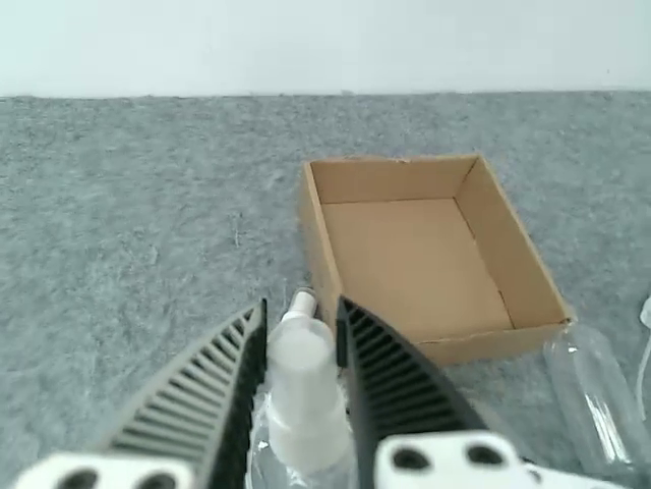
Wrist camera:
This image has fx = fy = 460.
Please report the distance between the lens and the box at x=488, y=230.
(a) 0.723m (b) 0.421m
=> (b)
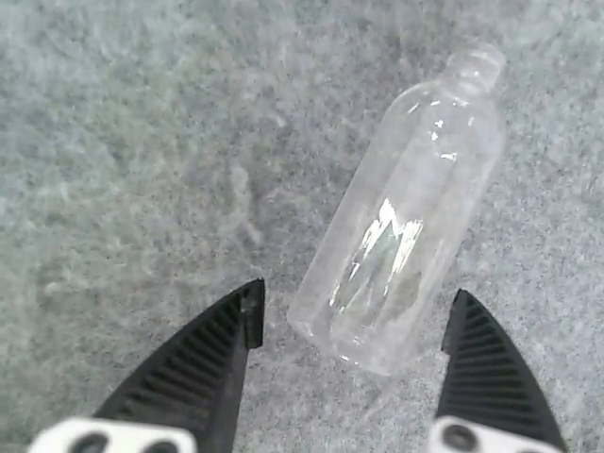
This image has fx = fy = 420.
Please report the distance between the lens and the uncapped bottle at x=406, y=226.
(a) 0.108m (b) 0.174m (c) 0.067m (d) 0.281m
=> (b)
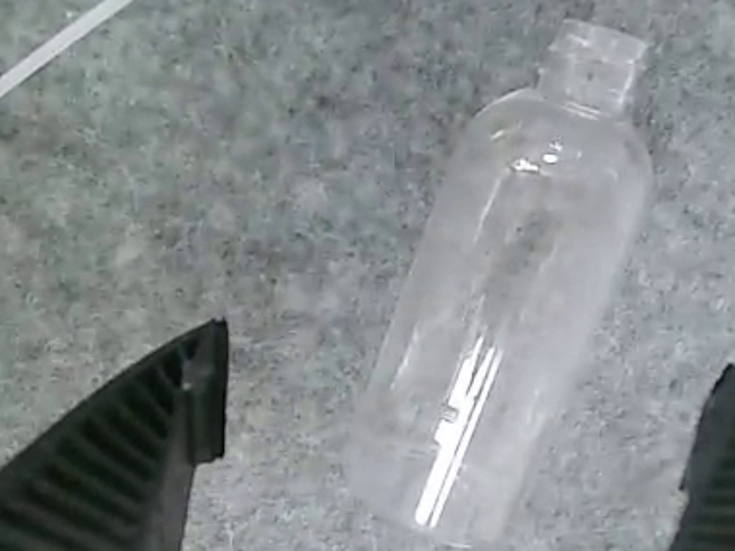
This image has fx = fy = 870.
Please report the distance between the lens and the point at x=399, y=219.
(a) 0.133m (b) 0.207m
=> (b)
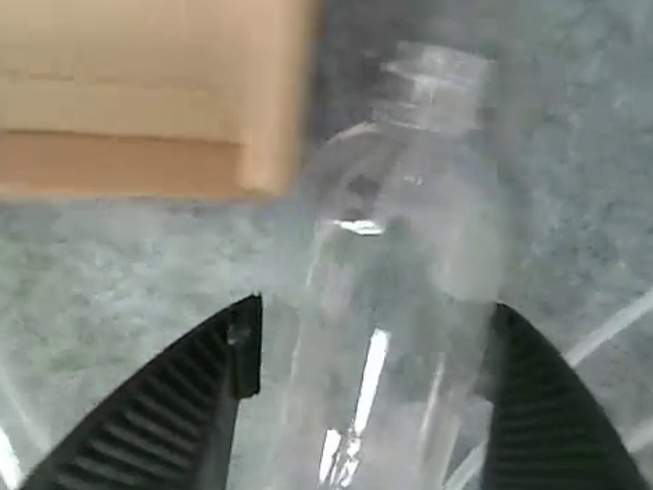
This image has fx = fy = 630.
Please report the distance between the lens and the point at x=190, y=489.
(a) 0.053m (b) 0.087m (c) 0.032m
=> (b)
